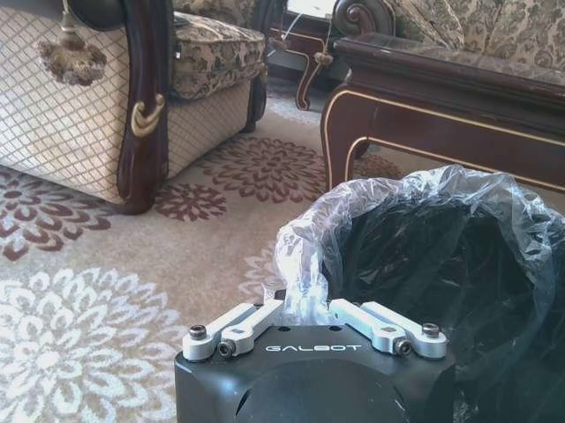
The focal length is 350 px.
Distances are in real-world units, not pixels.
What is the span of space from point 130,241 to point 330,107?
1.888 feet

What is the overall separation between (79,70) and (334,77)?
184.6cm

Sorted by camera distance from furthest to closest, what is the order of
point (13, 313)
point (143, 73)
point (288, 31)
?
point (288, 31) → point (143, 73) → point (13, 313)

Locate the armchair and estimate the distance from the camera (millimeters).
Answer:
(79,115), 774 millimeters

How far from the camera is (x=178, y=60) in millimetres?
852

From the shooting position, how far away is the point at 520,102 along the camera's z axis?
68.0cm

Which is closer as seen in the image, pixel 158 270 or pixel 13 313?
pixel 13 313

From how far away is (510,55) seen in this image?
1963 mm

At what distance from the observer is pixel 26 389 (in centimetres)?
51.9

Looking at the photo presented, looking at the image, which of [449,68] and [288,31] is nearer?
[449,68]

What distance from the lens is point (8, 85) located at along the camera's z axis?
0.794 metres

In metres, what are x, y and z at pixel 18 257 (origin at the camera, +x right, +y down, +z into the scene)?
(-0.562, 0.086, 0.728)

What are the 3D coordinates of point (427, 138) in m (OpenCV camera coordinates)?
(0.322, -0.175, 0.775)

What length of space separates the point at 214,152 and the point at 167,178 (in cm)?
36.2

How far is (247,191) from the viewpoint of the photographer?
3.722 feet

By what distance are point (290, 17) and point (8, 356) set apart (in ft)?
6.093

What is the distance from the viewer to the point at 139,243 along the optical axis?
0.834 metres

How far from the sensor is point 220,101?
46.46 inches
